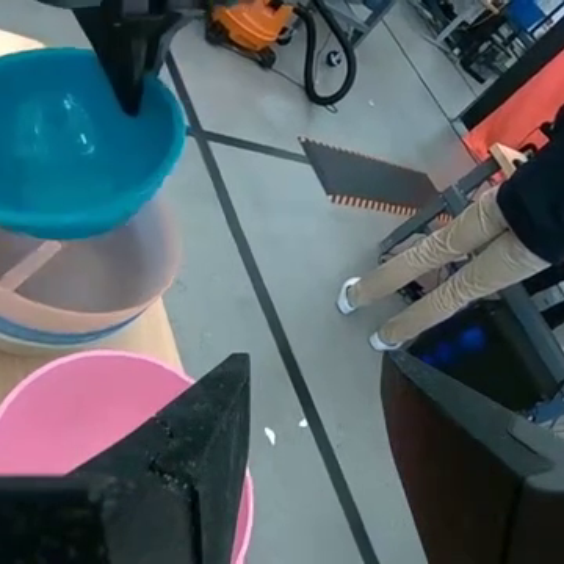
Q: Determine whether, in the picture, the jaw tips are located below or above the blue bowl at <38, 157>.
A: below
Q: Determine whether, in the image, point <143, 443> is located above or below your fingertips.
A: below
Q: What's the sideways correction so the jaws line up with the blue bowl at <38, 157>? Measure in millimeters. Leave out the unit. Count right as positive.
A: -180
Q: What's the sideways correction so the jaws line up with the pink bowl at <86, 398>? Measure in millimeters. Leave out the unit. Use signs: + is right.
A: -122
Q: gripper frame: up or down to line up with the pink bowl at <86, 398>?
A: down
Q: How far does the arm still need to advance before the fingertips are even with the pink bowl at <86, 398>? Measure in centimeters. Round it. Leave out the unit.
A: 17
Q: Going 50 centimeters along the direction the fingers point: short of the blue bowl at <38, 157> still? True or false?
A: false
